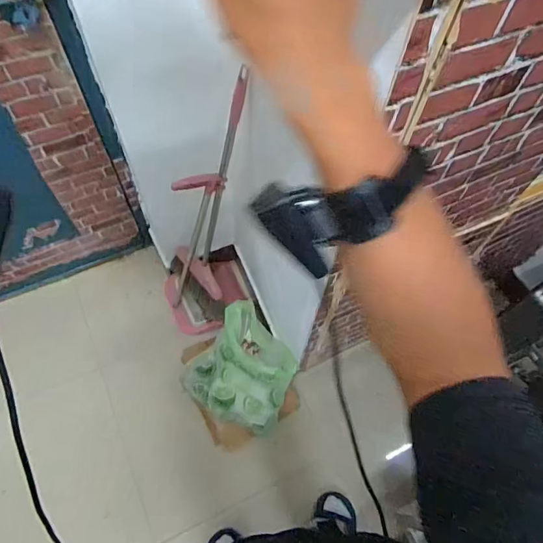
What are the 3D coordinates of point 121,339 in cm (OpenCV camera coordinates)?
(-60.5, 27.3, 178.0)

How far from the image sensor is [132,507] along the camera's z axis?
1375mm

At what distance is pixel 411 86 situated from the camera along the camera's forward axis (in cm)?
44.1

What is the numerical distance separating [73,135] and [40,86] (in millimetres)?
161

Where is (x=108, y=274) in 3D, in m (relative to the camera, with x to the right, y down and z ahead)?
(-0.627, 0.011, 1.705)

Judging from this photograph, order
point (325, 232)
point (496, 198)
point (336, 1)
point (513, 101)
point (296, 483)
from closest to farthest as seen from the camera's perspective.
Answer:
1. point (336, 1)
2. point (325, 232)
3. point (513, 101)
4. point (496, 198)
5. point (296, 483)

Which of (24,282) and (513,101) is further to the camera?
(24,282)

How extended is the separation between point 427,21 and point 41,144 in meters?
1.06

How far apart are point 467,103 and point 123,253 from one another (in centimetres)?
141.8

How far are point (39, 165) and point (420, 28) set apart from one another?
1.11 meters

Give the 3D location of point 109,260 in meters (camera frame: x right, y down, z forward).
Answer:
(-0.613, -0.041, 1.673)

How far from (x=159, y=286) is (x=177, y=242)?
0.39 metres

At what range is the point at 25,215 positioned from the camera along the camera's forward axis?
1335 millimetres

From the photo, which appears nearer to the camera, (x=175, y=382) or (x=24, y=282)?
(x=24, y=282)

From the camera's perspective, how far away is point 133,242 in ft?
5.44

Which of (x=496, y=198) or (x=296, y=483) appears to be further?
(x=296, y=483)

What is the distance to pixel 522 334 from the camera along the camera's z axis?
42.40 inches

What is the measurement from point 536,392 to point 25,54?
4.520ft

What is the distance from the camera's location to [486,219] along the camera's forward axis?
3.000 feet

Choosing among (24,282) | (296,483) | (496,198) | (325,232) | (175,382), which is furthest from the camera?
(175,382)

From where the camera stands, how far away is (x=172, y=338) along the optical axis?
1827 millimetres

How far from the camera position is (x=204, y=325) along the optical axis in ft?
4.94

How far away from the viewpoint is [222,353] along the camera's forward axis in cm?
131.9
